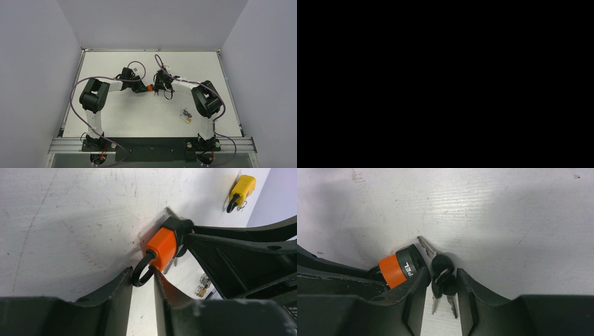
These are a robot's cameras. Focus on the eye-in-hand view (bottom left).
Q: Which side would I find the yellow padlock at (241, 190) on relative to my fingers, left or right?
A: Right.
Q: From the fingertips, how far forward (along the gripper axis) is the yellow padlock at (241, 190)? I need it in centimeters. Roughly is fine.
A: Looks like 18 cm.
